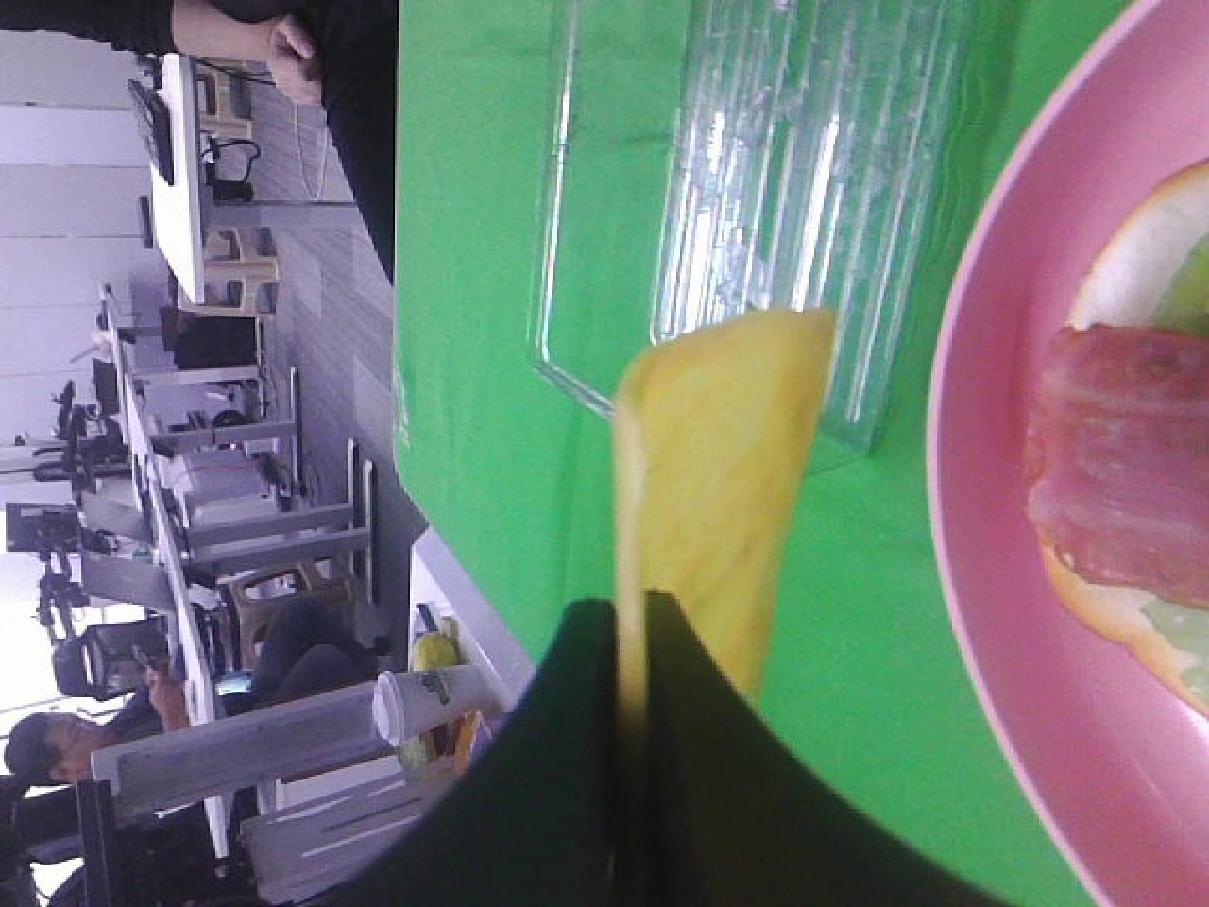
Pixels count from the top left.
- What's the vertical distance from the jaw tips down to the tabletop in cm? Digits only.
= 14.7
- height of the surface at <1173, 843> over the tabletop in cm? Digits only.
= 1.9
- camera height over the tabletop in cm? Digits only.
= 20.6
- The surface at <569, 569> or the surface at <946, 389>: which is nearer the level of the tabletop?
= surface at <569, 569>
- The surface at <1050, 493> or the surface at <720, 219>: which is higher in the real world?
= surface at <1050, 493>
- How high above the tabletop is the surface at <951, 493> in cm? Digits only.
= 3.3
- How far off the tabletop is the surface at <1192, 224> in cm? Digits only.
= 3.0
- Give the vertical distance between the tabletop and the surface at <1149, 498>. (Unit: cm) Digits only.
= 3.8
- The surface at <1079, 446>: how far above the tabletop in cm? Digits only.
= 3.6
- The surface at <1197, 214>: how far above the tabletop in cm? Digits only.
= 2.9
